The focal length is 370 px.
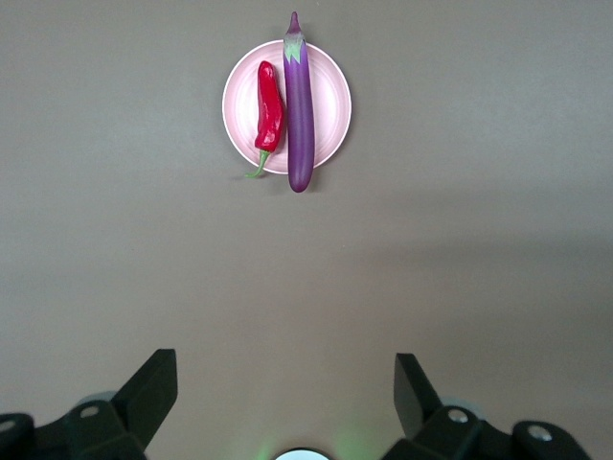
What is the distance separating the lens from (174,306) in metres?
0.661

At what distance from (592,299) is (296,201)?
541 mm

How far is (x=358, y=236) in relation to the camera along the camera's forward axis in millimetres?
627

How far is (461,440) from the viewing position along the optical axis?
0.094 metres

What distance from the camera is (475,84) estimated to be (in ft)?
1.885

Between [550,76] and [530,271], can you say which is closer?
[550,76]

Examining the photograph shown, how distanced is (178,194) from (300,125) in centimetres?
24.0

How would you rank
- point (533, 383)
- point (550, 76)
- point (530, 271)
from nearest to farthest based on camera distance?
point (550, 76)
point (530, 271)
point (533, 383)

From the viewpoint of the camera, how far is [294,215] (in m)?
0.623

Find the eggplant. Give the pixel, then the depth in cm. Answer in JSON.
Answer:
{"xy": [299, 110], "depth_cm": 53.6}

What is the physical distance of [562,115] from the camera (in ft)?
1.904

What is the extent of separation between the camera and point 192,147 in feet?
1.990

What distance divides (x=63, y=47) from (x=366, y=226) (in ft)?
1.840

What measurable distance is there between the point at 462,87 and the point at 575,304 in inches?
16.62

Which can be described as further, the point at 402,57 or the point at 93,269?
the point at 93,269

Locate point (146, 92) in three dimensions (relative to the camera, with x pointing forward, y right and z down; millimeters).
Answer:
(591, -262, -227)

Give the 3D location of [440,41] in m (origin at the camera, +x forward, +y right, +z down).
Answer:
(0.564, 0.200, -0.295)

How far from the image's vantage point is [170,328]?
2.198ft
